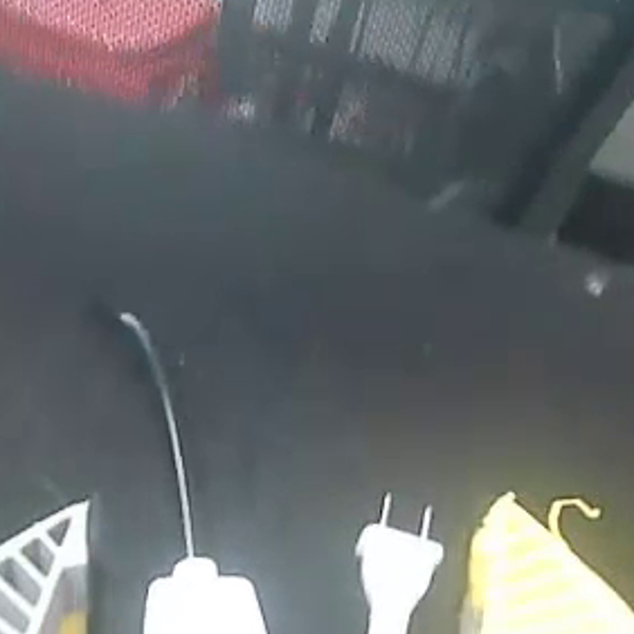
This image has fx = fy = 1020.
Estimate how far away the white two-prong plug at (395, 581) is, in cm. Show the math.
True span ≈ 1.9 cm
Opposite edges: (361, 568), (424, 593)
Span in the image = √((424 − 361)² + (593 − 568)²) = 68 px
Depth = focal length × true span / span in the image = 1020 × 1.9 / 68 = 28.5 cm
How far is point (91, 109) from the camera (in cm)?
49.7
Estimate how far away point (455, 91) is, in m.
0.535
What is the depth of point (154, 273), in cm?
40.2
